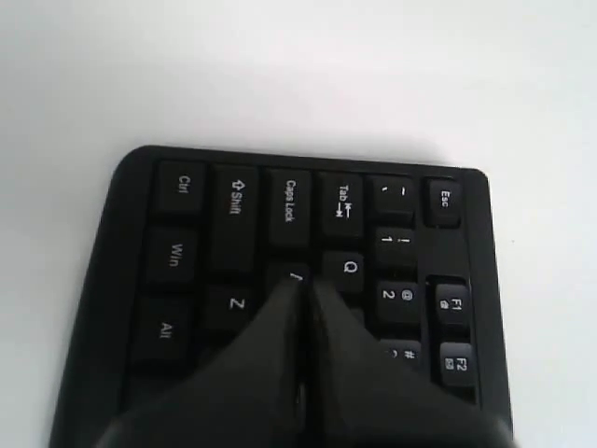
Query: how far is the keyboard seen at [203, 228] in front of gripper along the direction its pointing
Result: 4.4 centimeters
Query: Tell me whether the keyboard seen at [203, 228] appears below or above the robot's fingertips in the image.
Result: above
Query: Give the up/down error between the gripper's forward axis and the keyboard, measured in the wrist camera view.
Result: 1.1 centimeters up
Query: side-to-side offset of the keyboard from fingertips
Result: 3.3 centimeters to the left
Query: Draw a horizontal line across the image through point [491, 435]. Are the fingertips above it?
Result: yes
